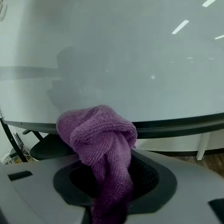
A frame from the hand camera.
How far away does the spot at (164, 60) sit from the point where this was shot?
about 25.6 centimeters
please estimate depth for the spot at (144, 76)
about 29.5 centimeters
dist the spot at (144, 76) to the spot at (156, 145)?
about 76.8 centimeters
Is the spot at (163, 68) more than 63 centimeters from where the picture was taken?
nope
